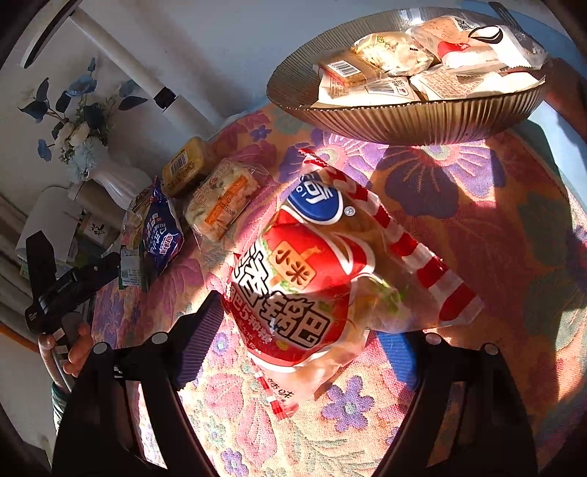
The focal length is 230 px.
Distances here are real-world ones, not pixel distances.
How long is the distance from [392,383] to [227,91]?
0.477 meters

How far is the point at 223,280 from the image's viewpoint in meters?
0.186

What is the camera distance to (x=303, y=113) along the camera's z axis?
126mm

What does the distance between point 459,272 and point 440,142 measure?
73 millimetres

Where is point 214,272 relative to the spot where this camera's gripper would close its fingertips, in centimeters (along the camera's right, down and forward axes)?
(-7.3, -0.3, 6.8)

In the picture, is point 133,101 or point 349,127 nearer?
point 349,127

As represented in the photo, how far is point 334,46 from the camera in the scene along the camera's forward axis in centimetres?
20.7

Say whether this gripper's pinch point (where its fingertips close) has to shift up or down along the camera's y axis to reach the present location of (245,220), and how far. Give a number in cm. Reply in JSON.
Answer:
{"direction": "up", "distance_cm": 5.1}

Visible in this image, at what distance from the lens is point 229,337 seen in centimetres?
15.4

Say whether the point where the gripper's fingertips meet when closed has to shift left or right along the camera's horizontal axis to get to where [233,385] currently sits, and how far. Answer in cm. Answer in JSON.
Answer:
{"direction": "left", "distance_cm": 4.4}

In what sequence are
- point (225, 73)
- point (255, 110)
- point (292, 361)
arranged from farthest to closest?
point (225, 73)
point (255, 110)
point (292, 361)

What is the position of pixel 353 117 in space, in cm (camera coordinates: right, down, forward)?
(3.0, -5.9, 9.9)

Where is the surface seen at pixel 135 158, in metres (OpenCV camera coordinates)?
(-0.365, -0.178, 0.409)

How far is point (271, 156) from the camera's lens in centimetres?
23.7

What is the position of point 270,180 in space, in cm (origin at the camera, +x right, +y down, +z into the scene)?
(-2.2, -5.4, 21.7)

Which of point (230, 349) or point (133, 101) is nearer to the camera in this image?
point (230, 349)

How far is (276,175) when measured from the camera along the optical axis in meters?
0.216

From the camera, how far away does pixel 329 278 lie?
7.5 cm

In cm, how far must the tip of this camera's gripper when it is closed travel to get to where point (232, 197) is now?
11.6

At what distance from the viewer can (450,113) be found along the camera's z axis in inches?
2.78

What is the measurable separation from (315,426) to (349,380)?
0.036m

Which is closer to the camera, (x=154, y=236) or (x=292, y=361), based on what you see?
(x=292, y=361)

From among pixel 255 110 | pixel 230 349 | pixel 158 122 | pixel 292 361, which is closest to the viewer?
pixel 292 361

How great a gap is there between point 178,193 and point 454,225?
0.289m

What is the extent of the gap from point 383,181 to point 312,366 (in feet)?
0.418

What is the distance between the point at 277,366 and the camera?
8.4 cm

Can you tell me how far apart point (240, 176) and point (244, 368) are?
159 millimetres
